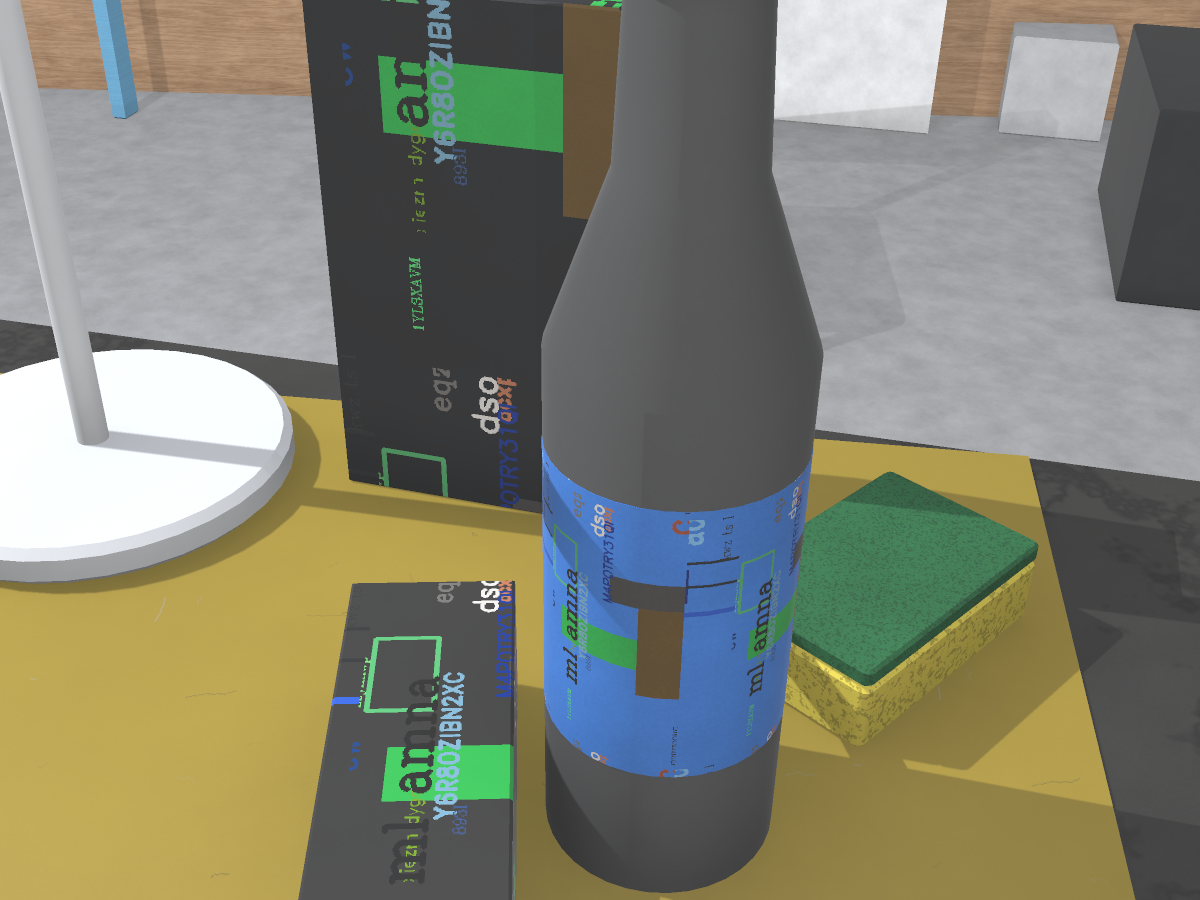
Depth reading at the sponge at (897, 601)?
Options: 65.1 centimetres | 24.2 centimetres | 39.7 centimetres
Answer: 39.7 centimetres
Depth reading at pixel (703, 730)?
Options: 67.7 centimetres | 31.6 centimetres
Answer: 31.6 centimetres
Depth reading at pixel (272, 366)?
Options: 134.1 centimetres | 57.1 centimetres | 37.3 centimetres | 87.5 centimetres
Answer: 57.1 centimetres
Depth reading at pixel (705, 467)?
Options: 271.1 centimetres | 59.3 centimetres | 27.7 centimetres | 126.8 centimetres
Answer: 27.7 centimetres
Depth reading at pixel (376, 279)?
Options: 45.0 centimetres | 31.0 centimetres | 65.3 centimetres
Answer: 45.0 centimetres
